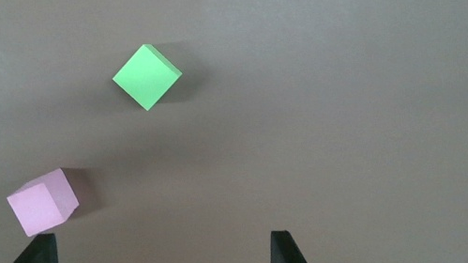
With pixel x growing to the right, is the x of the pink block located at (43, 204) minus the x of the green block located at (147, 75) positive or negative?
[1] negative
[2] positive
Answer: 1
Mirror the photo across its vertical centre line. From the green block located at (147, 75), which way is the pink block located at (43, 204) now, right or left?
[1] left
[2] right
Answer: 2
